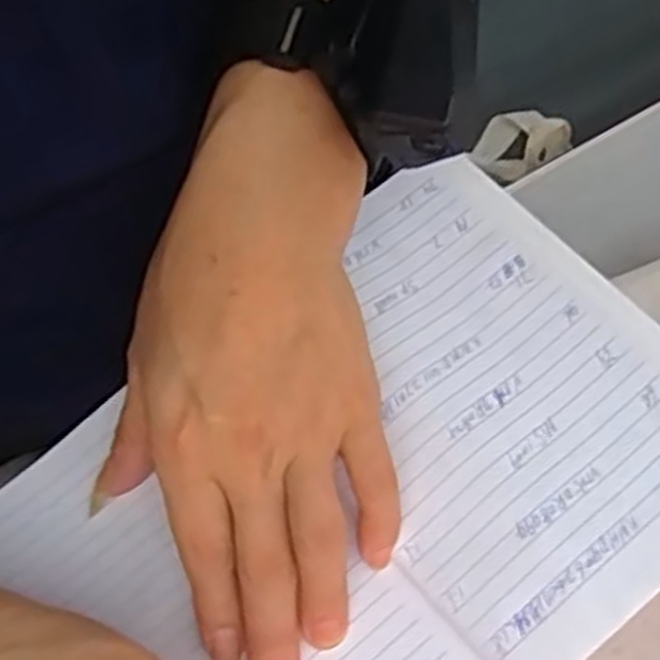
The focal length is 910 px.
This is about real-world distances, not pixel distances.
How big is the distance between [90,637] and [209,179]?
0.156 meters

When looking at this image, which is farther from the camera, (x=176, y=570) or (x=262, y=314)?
(x=176, y=570)

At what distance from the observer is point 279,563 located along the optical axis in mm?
319

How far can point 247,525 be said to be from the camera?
32.0cm

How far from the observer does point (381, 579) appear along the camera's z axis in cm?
34.1

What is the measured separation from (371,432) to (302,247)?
7.0 centimetres

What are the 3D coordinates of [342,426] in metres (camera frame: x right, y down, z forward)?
(0.004, 0.035, 0.325)

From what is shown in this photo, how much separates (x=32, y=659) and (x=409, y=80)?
0.214 m

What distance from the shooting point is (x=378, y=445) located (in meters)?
0.328

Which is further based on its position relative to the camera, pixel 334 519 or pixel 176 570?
pixel 176 570

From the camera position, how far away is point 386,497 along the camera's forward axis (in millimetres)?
326

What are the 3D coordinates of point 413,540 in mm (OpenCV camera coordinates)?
(32, 80, 340)

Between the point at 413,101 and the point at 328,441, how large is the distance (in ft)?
0.386

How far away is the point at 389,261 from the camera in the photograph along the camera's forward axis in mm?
400

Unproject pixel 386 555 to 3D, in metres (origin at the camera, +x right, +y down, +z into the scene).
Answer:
(0.021, 0.085, 0.336)

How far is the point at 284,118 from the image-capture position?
31.1 centimetres

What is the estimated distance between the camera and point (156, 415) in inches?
12.72

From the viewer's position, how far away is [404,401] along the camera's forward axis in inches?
14.21

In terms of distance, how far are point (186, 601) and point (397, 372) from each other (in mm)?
123

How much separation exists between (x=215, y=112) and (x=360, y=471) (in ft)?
0.432
